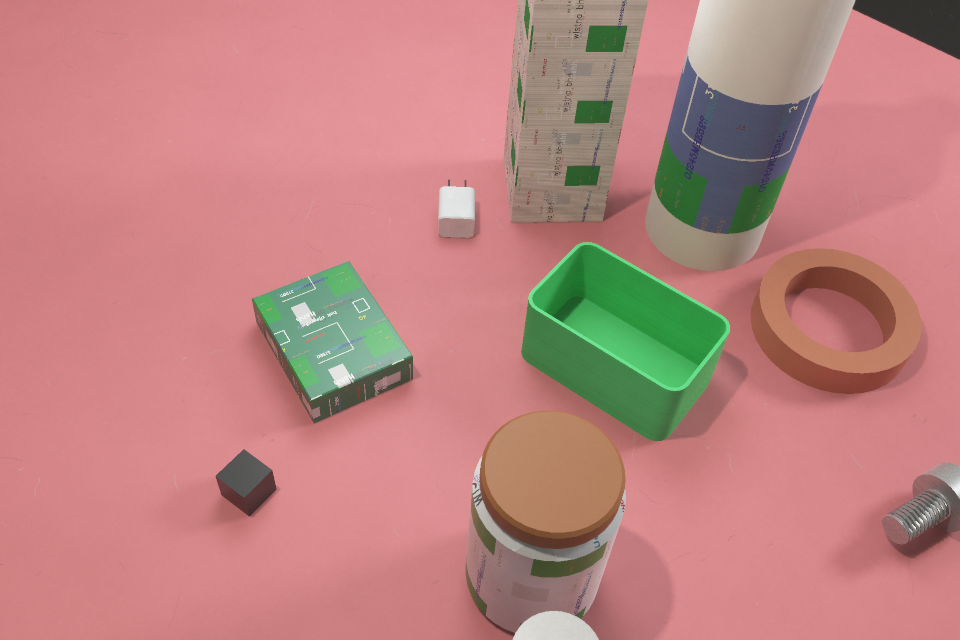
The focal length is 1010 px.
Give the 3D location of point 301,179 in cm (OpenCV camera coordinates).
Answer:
(-13.8, -10.9, 77.8)

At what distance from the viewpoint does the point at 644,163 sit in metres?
0.809

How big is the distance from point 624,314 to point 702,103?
151 mm

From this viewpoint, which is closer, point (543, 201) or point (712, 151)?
point (712, 151)

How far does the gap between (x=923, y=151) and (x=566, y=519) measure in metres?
0.539

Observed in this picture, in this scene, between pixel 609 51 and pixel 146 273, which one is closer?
pixel 609 51

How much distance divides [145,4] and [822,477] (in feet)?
2.292

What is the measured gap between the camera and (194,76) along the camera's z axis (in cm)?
84.8

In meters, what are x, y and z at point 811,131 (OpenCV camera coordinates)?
(0.277, -0.158, 0.843)

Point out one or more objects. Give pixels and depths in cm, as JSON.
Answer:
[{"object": "bin", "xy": [627, 330], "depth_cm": 69.8}, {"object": "block", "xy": [246, 482], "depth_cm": 58.7}]

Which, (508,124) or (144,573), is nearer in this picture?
(144,573)

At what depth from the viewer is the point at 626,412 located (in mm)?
643

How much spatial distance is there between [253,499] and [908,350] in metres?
0.435

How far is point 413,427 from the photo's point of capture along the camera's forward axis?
0.644 metres

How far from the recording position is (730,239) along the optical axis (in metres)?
0.714

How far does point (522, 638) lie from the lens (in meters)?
0.325

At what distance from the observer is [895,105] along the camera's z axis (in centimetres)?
87.0

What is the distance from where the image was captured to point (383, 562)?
0.586m
